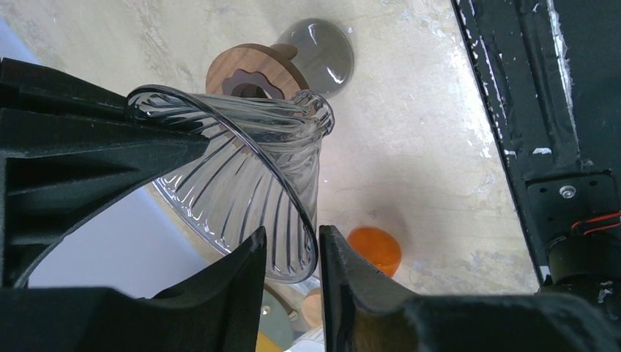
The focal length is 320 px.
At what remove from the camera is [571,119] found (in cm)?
28.6

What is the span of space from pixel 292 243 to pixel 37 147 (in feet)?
0.354

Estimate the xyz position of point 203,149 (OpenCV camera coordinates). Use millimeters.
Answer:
(-58, -15, 163)

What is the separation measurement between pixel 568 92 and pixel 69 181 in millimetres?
366

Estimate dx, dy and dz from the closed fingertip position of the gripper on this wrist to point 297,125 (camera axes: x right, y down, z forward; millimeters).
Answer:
(-1, -52, 9)

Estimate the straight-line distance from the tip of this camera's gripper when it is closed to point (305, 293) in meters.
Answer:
0.571

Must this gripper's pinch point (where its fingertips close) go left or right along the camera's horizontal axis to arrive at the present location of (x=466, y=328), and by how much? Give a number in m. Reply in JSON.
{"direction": "right", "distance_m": 0.023}

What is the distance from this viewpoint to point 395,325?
0.043 metres

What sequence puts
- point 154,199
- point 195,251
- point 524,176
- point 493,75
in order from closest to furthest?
point 493,75, point 524,176, point 154,199, point 195,251

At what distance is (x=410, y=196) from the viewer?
0.420 metres

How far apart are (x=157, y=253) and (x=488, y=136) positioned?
732 millimetres

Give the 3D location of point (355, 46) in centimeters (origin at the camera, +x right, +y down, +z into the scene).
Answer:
(4.3, -14.2, 33.8)

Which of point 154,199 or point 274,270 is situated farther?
point 154,199

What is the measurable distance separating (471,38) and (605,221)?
0.773 ft

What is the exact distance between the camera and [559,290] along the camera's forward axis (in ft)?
1.031

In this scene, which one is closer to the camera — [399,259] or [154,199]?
[399,259]

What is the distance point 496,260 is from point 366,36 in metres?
0.334

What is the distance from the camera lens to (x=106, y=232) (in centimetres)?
67.3

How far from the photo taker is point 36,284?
571mm

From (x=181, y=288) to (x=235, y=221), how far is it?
102 millimetres

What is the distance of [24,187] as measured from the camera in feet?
0.395

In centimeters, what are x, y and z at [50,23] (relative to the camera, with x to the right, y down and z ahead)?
(-44.8, -26.2, 52.6)

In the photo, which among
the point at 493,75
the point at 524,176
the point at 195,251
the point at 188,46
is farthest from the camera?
the point at 195,251

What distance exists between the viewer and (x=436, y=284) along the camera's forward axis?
1.627ft

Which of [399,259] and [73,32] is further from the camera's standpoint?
[73,32]

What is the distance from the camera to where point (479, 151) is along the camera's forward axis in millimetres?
346

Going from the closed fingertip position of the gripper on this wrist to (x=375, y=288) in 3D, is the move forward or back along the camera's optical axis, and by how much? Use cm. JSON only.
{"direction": "back", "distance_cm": 7.0}
